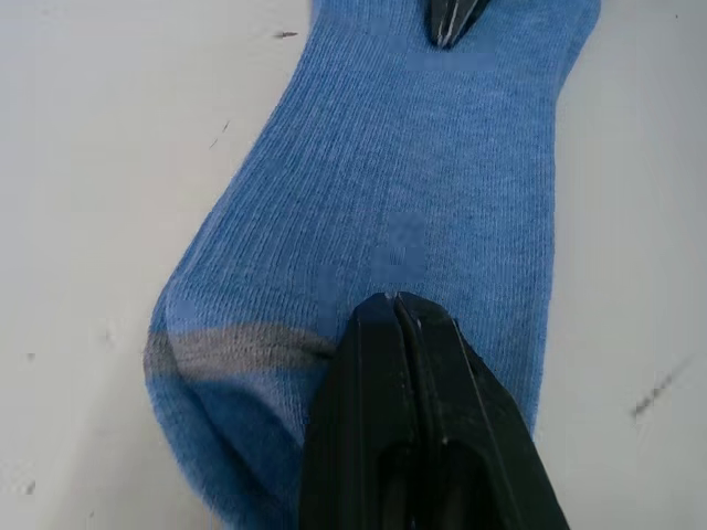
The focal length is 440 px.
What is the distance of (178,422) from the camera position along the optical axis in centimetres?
8.1

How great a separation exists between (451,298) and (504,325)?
0.51 inches

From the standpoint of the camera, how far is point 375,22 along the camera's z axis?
14.1 cm

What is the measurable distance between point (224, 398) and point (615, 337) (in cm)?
9.1

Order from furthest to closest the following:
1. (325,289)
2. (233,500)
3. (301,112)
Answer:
(301,112)
(325,289)
(233,500)

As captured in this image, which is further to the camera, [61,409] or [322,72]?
[322,72]

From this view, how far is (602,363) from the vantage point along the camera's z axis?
0.103 metres

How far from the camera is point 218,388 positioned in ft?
0.267

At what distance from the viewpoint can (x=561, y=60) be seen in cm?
14.3

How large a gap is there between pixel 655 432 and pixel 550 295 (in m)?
0.039

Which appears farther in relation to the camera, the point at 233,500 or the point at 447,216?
the point at 447,216

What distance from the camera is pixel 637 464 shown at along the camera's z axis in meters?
0.097

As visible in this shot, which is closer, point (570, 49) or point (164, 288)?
point (164, 288)

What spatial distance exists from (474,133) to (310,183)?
0.050 metres

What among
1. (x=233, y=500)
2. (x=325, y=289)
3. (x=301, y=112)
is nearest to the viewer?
(x=233, y=500)

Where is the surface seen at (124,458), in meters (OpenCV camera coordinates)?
(-0.048, 0.041, 0.091)

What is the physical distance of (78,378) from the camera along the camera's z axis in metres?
0.101

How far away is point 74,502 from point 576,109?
0.166m

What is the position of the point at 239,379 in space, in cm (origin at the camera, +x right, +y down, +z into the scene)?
(-2.1, 2.2, 8.1)

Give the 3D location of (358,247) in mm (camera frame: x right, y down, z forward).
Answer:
(1, -3, 104)

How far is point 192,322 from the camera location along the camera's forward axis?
8.4cm

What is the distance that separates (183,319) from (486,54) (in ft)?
0.394

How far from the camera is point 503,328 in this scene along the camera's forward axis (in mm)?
98
